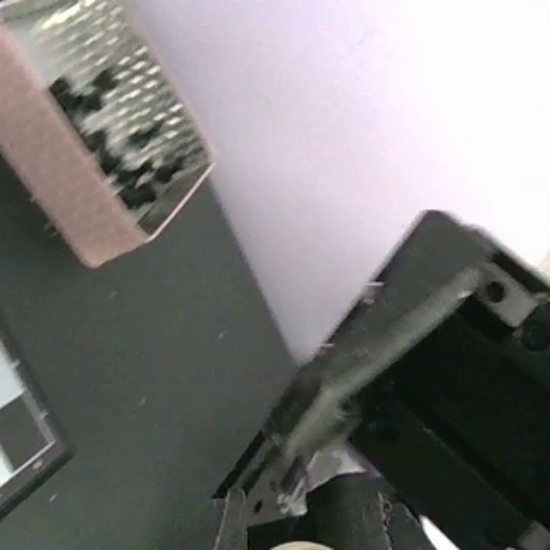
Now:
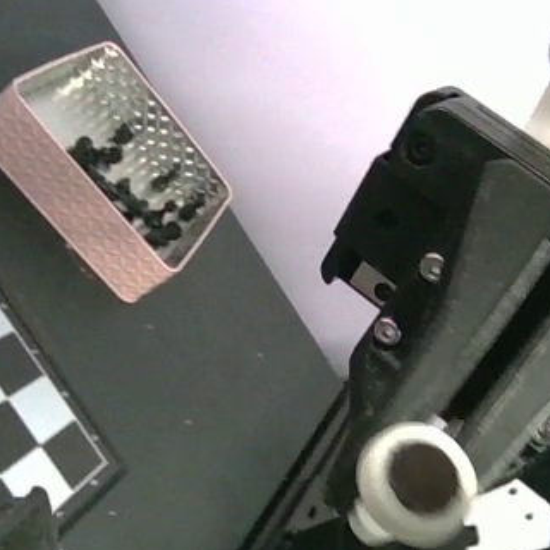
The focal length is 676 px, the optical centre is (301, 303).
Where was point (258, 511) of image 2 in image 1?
[204, 502]
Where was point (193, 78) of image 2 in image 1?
[185, 30]
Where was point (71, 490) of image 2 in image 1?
[11, 473]
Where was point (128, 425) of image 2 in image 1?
[79, 402]
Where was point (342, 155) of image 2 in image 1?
[332, 137]
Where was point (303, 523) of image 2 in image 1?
on the gripper
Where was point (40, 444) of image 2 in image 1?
out of view
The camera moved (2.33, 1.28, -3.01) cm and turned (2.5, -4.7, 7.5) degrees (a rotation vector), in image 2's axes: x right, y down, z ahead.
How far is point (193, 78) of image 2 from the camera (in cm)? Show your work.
Match in image 1: (185, 30)
Lens distortion: small
With the camera's turn undone = (185, 30) rotated by (-2.5, 4.7, -7.5) degrees = (211, 80)
Disparity in x = 211 − 193 = 18 px
Pixels from centre = 211 − 301 = -90 px
Depth = (focal length × move right − pixels from centre × move ahead) ÷ disparity = (676 × 2.33 − (-90) × (-3.01)) ÷ 18 = (1575.08 − 270.9) ÷ 18 = 1304.18 ÷ 18 = 72.5 cm
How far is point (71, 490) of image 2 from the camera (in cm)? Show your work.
Match in image 1: (11, 473)
Lens distortion: small
With the camera's turn undone = (11, 473) rotated by (-2.5, 4.7, -7.5) degrees = (97, 532)
Disparity in y = 532 − 490 = 42 px
Pixels from centre = 532 − 303 = 229 px
Depth = (focal length × move down − pixels from centre × move ahead) ÷ disparity = (676 × 1.28 − 229 × (-3.01)) ÷ 42 = (865.28 − (-689.29)) ÷ 42 = 1554.57 ÷ 42 = 37.0 cm
